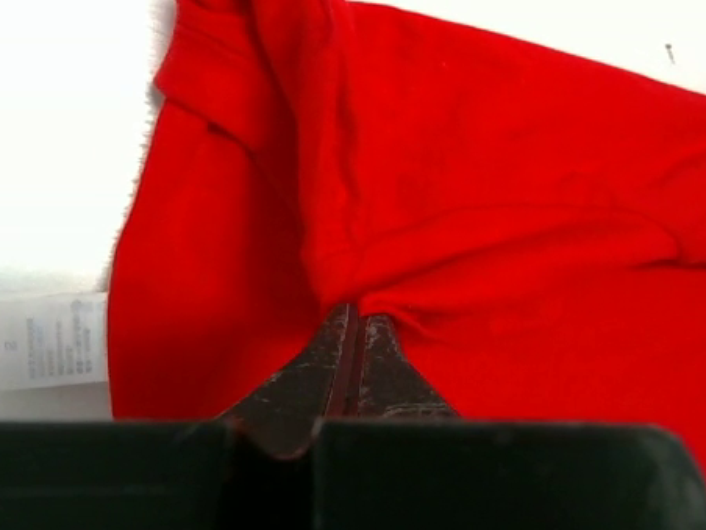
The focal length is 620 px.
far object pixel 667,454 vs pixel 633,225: Pixel 633,225
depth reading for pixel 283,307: 0.20 m
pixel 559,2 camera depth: 0.26 m
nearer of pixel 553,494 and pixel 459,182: Pixel 553,494
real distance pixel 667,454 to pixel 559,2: 0.27 m
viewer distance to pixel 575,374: 0.26 m
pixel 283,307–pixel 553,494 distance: 0.17 m
